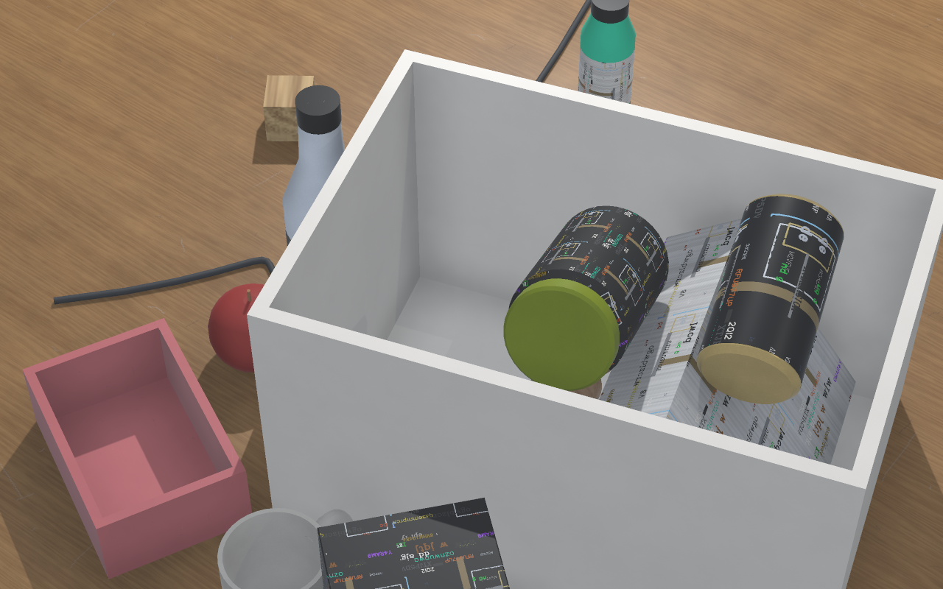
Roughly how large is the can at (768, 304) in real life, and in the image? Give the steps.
Physical size ≈ 13.4 cm
Edges: (740, 400), (800, 196)
Apparent size = √((800 - 740)² + (400 - 196)²) = 213 px
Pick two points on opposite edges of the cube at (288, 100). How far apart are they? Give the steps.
Physical size ≈ 5.3 cm
Edges: (287, 140), (289, 75)
Apparent size = √((289 - 287)² + (140 - 75)²) = 65 px
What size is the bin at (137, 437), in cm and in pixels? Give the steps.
Physical size ≈ 16.3 cm
Edges: (94, 343), (187, 547)
Apparent size = √((187 - 94)² + (547 - 343)²) = 224 px
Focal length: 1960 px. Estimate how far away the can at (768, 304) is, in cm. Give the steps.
Distance = focal length · physical size / apparent size = 1960 · 13.4 / 213 = 123.3 cm
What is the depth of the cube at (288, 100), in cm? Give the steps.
Distance = focal length · physical size / apparent size = 1960 · 5.3 / 65 = 159.8 cm
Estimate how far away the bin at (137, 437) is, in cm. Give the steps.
Distance = focal length · physical size / apparent size = 1960 · 16.3 / 224 = 142.6 cm
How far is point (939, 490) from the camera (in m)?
1.368
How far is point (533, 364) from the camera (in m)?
1.200
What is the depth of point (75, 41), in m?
1.692
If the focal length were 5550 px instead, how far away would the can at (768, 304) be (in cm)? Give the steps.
Distance = focal length · physical size / apparent size = 5550 · 13.4 / 213 = 349.2 cm
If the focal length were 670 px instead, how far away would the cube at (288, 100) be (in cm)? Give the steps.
Distance = focal length · physical size / apparent size = 670 · 5.3 / 65 = 54.6 cm
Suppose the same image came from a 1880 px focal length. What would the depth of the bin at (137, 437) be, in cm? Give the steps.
Distance = focal length · physical size / apparent size = 1880 · 16.3 / 224 = 136.8 cm
